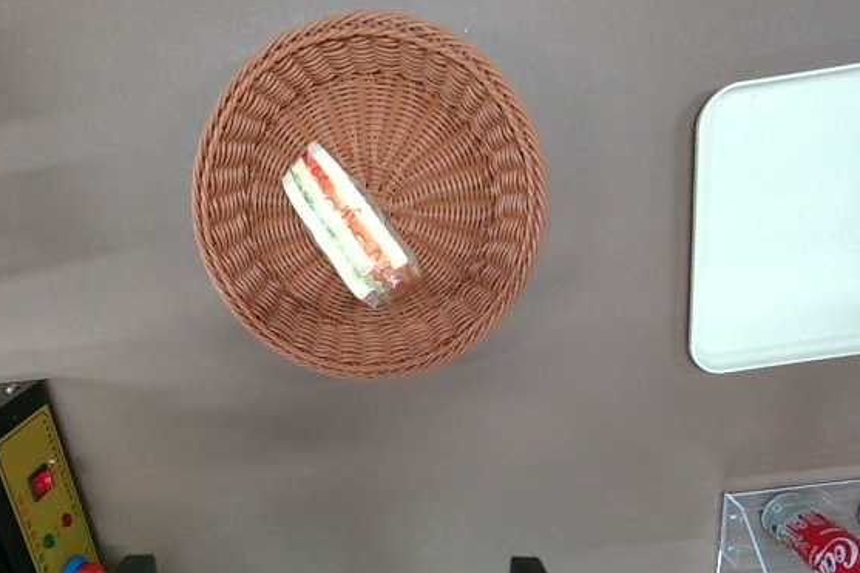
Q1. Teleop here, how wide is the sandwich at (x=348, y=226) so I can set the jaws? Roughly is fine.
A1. ~0.05 meters.

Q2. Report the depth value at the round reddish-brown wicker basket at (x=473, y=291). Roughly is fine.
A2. ~0.55 meters.

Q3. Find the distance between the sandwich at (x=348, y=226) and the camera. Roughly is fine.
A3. ~0.46 meters.

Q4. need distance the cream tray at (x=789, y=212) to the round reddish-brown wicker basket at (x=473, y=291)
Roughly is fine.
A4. ~0.30 meters.

